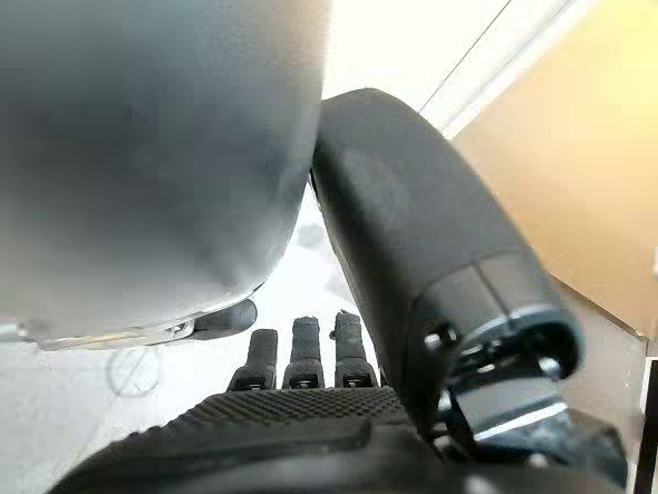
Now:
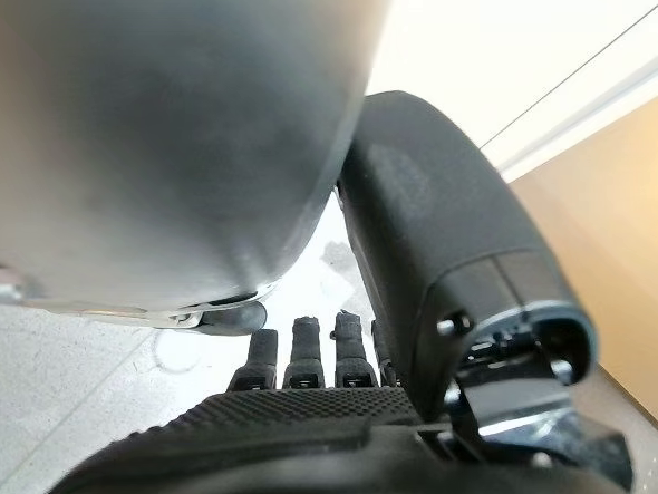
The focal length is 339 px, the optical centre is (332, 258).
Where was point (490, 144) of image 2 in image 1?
[433, 99]
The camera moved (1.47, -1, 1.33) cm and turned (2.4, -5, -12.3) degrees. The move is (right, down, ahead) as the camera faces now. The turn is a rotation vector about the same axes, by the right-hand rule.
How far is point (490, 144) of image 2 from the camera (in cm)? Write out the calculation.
Same point in image 1: (433, 99)
Lens distortion: small
Corrected for the turn = (433, 99) rotated by (-2.4, 5, 12.3) degrees = (495, 139)
Disparity in x = 495 − 490 = 5 px, too small to triangulate
Estimated depth ≈ 56.5 cm
